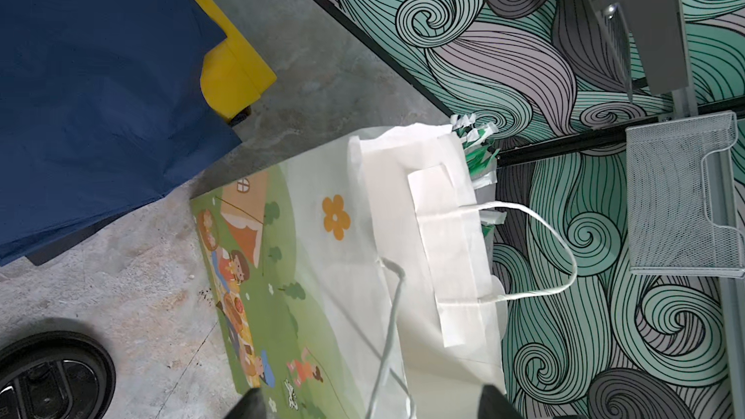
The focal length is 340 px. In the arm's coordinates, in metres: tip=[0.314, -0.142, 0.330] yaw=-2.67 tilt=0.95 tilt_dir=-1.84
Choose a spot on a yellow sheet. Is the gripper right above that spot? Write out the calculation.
Yellow sheet: at (236, 72)
Going straight down, the gripper lands at: (139, 313)
Gap right in the picture ≈ 0.050 m
Gap up in the picture ≈ 0.227 m
Picture right, in the arm's axes = (cos(yaw), sin(yaw)) = (cos(-2.67), sin(-2.67)) = (-0.891, -0.454)
Picture up, in the arm's axes = (-sin(yaw), cos(yaw)) = (0.454, -0.891)
Move = gap right · picture right + gap up · picture up = 0.050 · (-0.891, -0.454) + 0.227 · (0.454, -0.891) = (0.059, -0.225) m
Target = tip + move = (0.314, -0.142) + (0.059, -0.225) = (0.373, -0.367) m
Distance to move = √(0.059² + (-0.225)²) = 0.233 m
Lined up (within 0.02 m)? 0.233 ≥ 0.02, so no
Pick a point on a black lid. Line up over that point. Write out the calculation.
Black lid: at (37, 398)
Going straight down, the gripper lands at: (139, 313)
Gap right in the picture ≈ -0.064 m
Gap up in the picture ≈ -0.051 m
Picture right, in the arm's axes = (cos(yaw), sin(yaw)) = (cos(-2.67), sin(-2.67)) = (-0.891, -0.454)
Picture up, in the arm's axes = (-sin(yaw), cos(yaw)) = (0.454, -0.891)
Move = gap right · picture right + gap up · picture up = -0.064 · (-0.891, -0.454) + (-0.051) · (0.454, -0.891) = (0.034, 0.074) m
Target = tip + move = (0.314, -0.142) + (0.034, 0.074) = (0.348, -0.068) m
Distance to move = √(0.034² + 0.074²) = 0.081 m
Lined up to begin with (within 0.02 m)? 0.081 ≥ 0.02, so no
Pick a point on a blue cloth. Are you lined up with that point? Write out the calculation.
Blue cloth: at (60, 122)
Going straight down, the gripper lands at: (139, 313)
Gap right in the picture ≈ -0.075 m
Gap up in the picture ≈ 0.136 m
Picture right, in the arm's axes = (cos(yaw), sin(yaw)) = (cos(-2.67), sin(-2.67)) = (-0.891, -0.454)
Picture up, in the arm's axes = (-sin(yaw), cos(yaw)) = (0.454, -0.891)
Move = gap right · picture right + gap up · picture up = -0.075 · (-0.891, -0.454) + 0.136 · (0.454, -0.891) = (0.129, -0.087) m
Target = tip + move = (0.314, -0.142) + (0.129, -0.087) = (0.443, -0.229) m
Distance to move = √(0.129² + (-0.087)²) = 0.156 m
Lined up (within 0.02 m)? 0.156 ≥ 0.02, so no
